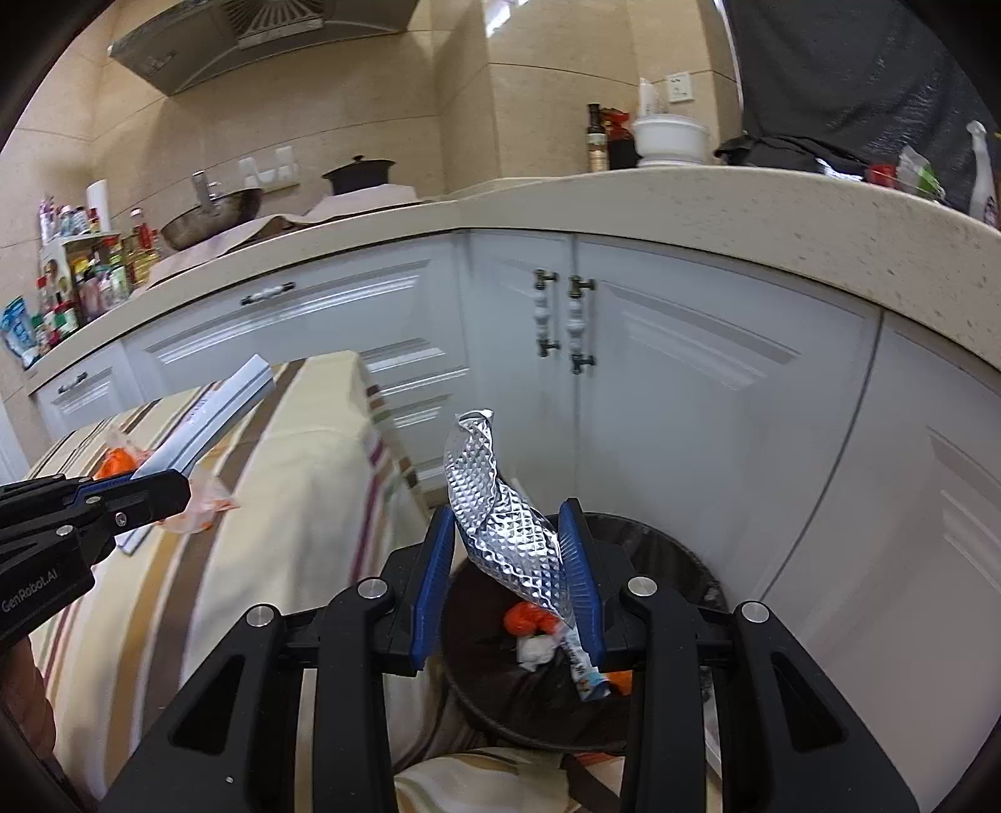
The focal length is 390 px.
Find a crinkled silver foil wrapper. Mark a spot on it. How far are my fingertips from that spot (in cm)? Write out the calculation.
Where the fingertips would meet: at (509, 526), depth ≈ 12.9 cm
Crinkled silver foil wrapper: at (508, 540), depth ≈ 11.4 cm
Ahead = object depth − fingertip depth = 11.4 − 12.9 = -1.5 cm
Right of the fingertips ≈ 0.0 cm
Down from the fingertips ≈ 0.0 cm
Distance = √(ahead² + right² + down²) = √((-1.5)² + 0.0² + 0.0²) = 1.5 cm
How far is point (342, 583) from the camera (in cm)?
21.4
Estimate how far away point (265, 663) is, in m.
0.051
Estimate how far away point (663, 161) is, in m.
0.628
